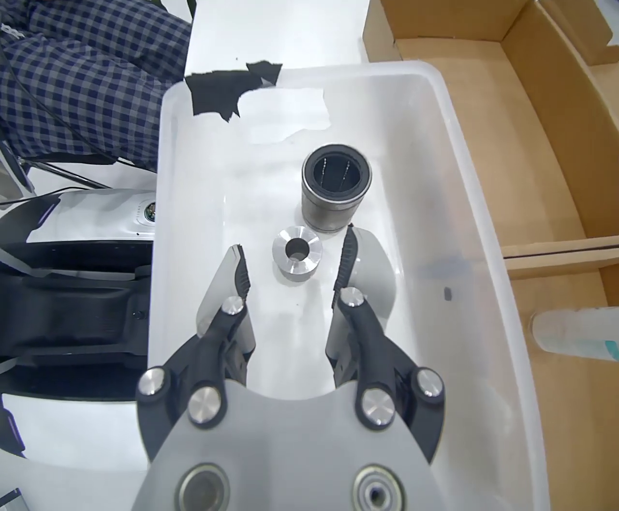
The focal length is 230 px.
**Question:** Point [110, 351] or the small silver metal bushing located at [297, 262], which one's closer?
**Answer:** Looks like the small silver metal bushing located at [297, 262].

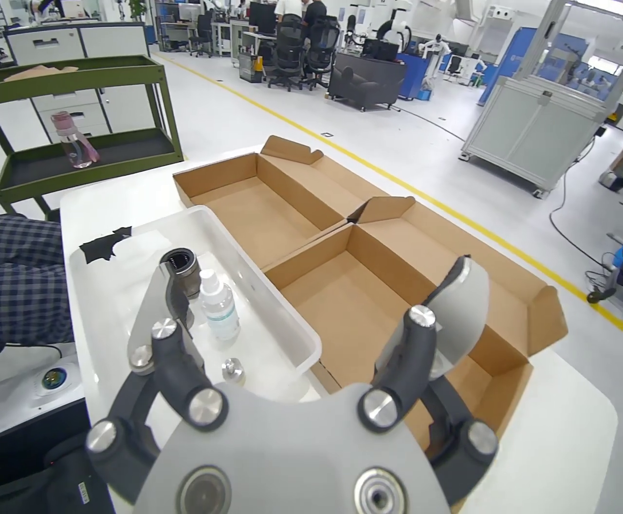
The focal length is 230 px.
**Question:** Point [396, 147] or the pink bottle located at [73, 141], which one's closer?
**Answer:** Looks like the pink bottle located at [73, 141].

